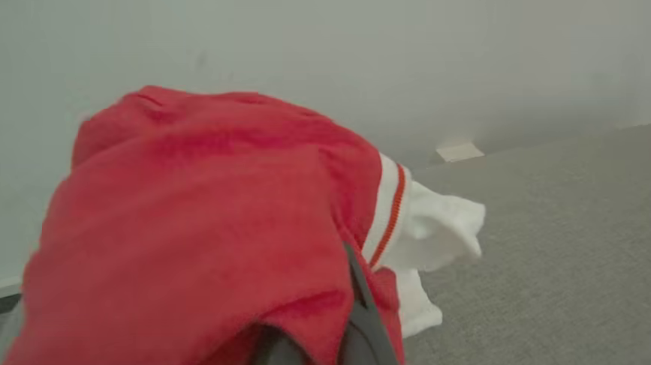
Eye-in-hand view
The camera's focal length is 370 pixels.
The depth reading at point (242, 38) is 37.7 centimeters.
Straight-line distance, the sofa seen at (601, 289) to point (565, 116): 51.6 centimeters.
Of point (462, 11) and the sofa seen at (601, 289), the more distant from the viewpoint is point (462, 11).
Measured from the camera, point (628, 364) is 15.2 centimeters away.
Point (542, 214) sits 24.0 centimeters from the camera.
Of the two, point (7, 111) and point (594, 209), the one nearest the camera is point (594, 209).
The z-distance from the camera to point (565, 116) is 60.7 centimeters.
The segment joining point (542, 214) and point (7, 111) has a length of 46.8 centimeters.
